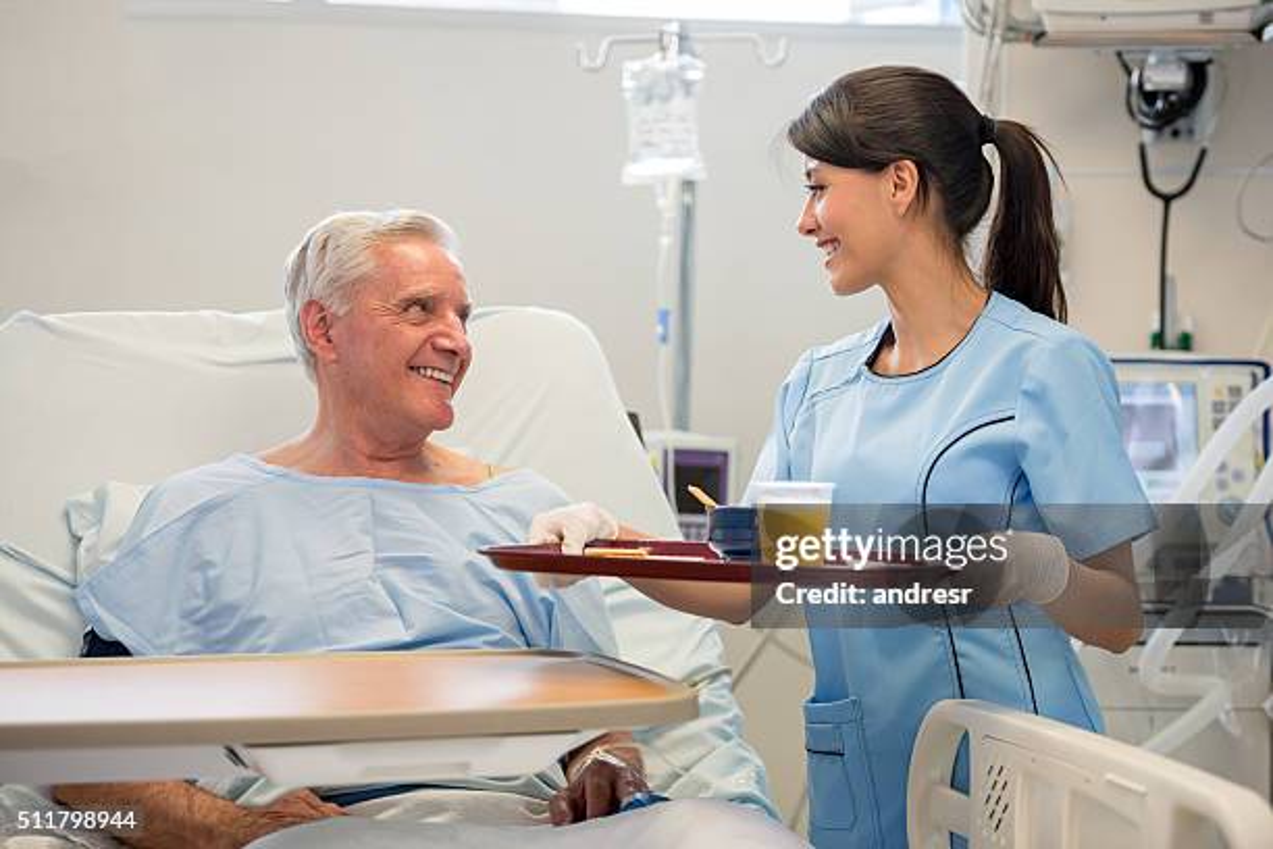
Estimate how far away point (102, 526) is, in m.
2.236
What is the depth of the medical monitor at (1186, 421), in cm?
310.0
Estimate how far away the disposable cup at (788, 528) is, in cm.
160.1
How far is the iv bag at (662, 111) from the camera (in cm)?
303.9
